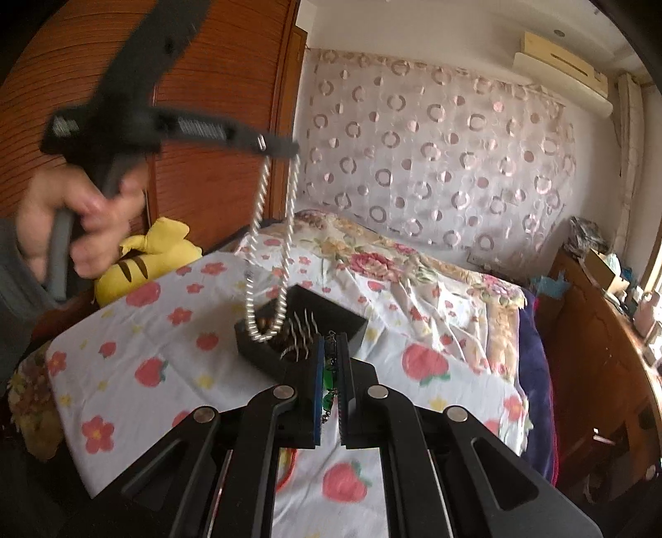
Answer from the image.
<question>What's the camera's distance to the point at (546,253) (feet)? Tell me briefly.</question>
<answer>In camera coordinates, the point at (546,253) has a depth of 4.9 ft.</answer>
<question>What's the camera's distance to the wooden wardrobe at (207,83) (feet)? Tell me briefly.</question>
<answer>In camera coordinates, the wooden wardrobe at (207,83) has a depth of 2.3 ft.</answer>
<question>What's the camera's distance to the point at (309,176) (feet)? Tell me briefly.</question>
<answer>In camera coordinates, the point at (309,176) has a depth of 7.3 ft.</answer>
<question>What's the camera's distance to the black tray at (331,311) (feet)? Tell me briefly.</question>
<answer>In camera coordinates, the black tray at (331,311) has a depth of 1.2 ft.</answer>
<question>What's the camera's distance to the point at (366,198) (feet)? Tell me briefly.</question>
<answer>In camera coordinates, the point at (366,198) has a depth of 6.9 ft.</answer>
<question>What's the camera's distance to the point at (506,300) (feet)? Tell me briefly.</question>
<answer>In camera coordinates, the point at (506,300) has a depth of 3.3 ft.</answer>
